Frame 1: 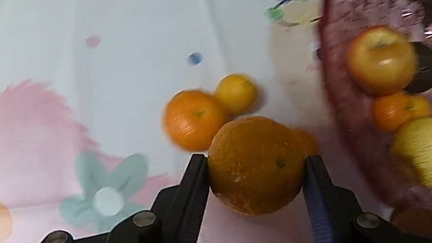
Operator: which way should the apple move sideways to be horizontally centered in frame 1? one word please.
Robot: left
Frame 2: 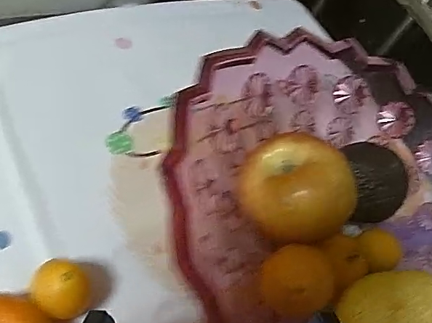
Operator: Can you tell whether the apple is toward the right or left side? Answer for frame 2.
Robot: right
